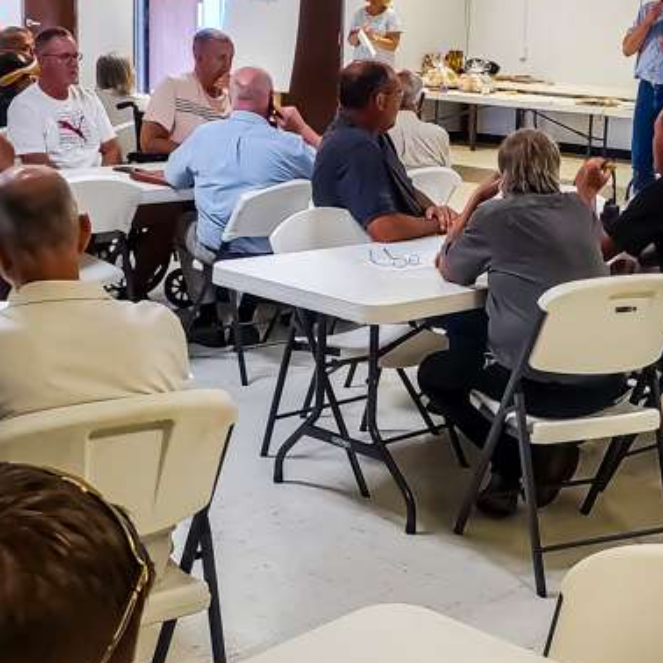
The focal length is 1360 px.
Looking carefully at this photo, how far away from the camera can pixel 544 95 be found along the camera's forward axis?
12109 mm

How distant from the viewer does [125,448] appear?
2459 millimetres

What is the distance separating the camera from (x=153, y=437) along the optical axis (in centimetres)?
248

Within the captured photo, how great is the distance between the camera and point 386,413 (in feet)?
17.1

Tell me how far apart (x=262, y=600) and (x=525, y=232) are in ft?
4.09

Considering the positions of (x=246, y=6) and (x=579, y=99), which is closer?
(x=246, y=6)

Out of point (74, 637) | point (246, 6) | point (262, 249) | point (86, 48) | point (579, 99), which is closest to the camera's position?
point (74, 637)

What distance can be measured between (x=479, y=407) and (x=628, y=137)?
944 centimetres

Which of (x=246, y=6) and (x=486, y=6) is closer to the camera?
(x=246, y=6)

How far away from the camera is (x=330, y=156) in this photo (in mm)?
4991

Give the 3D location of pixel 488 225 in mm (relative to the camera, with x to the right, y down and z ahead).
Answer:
(458, -309, 3923)

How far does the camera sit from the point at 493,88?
12.6 metres

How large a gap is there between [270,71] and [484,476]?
203 inches

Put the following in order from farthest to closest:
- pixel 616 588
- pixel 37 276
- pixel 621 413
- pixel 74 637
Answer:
pixel 621 413, pixel 37 276, pixel 616 588, pixel 74 637

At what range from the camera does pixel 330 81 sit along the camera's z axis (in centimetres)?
1349

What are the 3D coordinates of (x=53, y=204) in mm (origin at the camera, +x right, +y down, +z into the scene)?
(-549, -255, 2746)

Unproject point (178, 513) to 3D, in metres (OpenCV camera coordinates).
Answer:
(-0.28, 0.33, 2.59)

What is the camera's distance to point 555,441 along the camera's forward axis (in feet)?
12.2

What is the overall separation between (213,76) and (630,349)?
12.2ft

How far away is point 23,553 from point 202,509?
1823 millimetres

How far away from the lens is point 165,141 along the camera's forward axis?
271 inches

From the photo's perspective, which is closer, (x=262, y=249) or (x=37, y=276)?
(x=37, y=276)

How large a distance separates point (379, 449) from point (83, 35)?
1264 centimetres
